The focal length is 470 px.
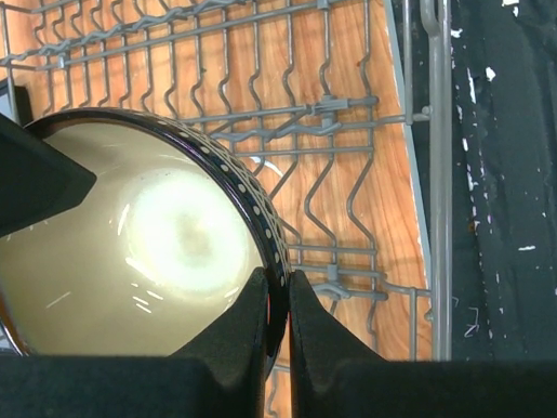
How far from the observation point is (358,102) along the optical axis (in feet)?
1.02

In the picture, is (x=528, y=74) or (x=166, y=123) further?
(x=528, y=74)

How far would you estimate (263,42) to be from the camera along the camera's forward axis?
1.147 feet

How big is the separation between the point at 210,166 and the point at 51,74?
439 mm

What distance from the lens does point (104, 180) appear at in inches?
7.02

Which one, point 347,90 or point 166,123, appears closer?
point 166,123

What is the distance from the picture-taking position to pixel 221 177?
127 mm

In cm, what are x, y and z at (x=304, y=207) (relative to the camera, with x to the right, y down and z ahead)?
(1.9, -0.1, 35.0)

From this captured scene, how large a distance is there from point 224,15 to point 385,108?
14.8 cm

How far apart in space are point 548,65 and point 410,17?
8.6 cm

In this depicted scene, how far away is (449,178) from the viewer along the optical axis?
0.29 metres

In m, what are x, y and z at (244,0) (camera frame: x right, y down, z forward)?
(-0.025, -0.154, 0.346)

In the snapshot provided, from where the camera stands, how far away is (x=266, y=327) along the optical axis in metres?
0.09

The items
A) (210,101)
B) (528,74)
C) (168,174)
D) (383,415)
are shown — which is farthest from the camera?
(210,101)

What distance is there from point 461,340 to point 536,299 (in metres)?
0.06

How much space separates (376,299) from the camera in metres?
0.33

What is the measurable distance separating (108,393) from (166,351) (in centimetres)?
16.2

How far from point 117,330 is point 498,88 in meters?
0.24

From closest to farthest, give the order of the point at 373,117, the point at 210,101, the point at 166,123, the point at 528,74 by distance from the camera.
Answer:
the point at 166,123
the point at 528,74
the point at 373,117
the point at 210,101

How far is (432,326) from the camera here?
0.31 metres

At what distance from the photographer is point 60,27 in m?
0.47

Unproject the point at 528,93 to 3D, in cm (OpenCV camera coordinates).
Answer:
(14.2, -6.5, 26.3)

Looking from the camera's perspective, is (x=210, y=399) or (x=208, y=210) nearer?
(x=210, y=399)
